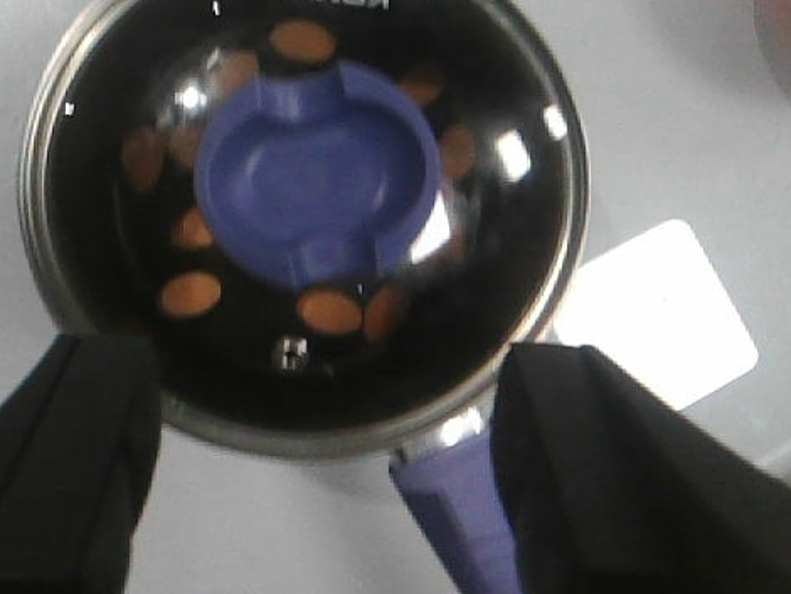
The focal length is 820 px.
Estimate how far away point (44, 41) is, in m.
0.338
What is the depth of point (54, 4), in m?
0.338
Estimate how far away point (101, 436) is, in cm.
9.1
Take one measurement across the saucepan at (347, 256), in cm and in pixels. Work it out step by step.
Real size ≈ 16.1 cm
Endpoints: (222, 444), (514, 8)
Size in pixels = sqrt((514 - 222)^2 + (444 - 8)^2) = 525 px
